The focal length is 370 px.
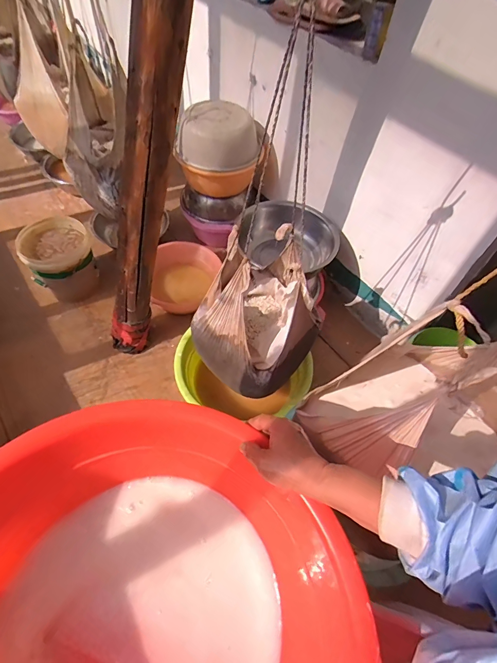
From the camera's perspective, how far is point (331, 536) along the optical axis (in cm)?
38.8

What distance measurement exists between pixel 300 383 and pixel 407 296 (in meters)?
0.511

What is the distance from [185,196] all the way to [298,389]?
104.9cm

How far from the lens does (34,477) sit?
443mm

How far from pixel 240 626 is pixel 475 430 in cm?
58.2

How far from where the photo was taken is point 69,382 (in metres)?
1.363

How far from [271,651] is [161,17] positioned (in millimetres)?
1014

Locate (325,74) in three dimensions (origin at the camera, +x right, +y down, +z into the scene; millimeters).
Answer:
(246, -821, 1172)

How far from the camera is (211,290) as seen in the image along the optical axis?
1.003m

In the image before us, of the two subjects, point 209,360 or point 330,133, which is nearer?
point 209,360

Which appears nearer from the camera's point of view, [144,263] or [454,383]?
[454,383]

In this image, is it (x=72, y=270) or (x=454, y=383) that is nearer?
(x=454, y=383)

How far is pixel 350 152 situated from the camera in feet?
4.169

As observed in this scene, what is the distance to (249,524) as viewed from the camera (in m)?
0.511

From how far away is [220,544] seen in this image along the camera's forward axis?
1.658 feet

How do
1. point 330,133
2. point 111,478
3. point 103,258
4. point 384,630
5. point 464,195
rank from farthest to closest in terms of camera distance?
point 103,258 → point 330,133 → point 464,195 → point 111,478 → point 384,630

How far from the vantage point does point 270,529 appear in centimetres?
50.6

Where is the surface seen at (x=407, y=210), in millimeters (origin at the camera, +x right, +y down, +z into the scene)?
(526, -400, 1209)

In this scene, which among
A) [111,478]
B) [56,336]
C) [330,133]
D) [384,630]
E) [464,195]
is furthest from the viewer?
[56,336]

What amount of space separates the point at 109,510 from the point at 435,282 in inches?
47.48

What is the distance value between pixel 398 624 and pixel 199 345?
78.4cm

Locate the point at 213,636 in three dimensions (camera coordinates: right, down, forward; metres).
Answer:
(-0.044, 0.385, 0.462)

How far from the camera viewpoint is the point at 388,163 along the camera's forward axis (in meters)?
1.157
